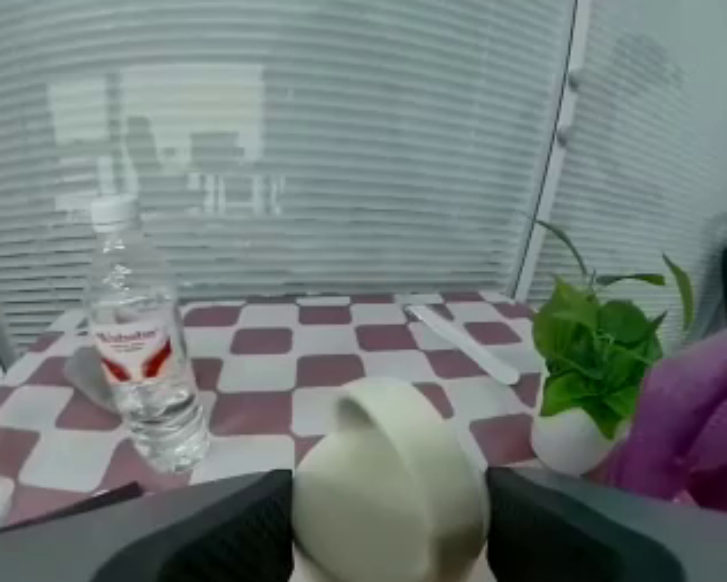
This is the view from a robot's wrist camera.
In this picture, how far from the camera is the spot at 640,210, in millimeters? That's 706 millimeters.
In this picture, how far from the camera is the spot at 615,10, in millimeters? That's 481 millimeters.
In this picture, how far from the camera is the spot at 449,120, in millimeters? That's 547 millimeters.
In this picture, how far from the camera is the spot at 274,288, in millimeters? That's 609 millimeters.
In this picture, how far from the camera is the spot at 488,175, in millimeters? That's 603 millimeters.
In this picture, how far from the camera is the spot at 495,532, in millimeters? That's 78 millimeters.
